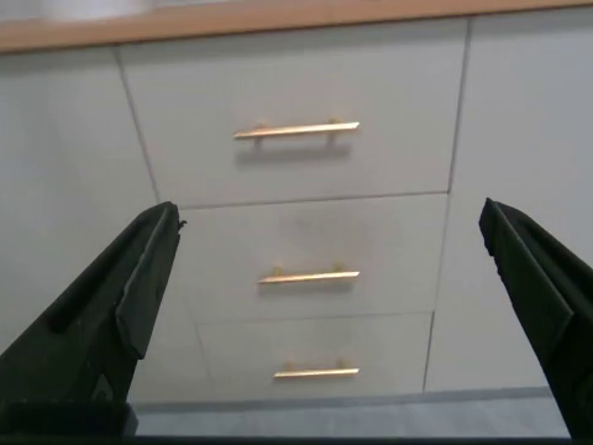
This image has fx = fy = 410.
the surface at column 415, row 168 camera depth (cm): 58.6
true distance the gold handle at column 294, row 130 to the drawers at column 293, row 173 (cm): 7.5
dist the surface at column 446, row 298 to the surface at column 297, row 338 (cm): 29.0
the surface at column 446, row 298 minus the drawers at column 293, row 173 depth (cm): 14.3
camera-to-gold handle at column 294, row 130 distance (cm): 53.1
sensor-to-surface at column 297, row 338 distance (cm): 78.1
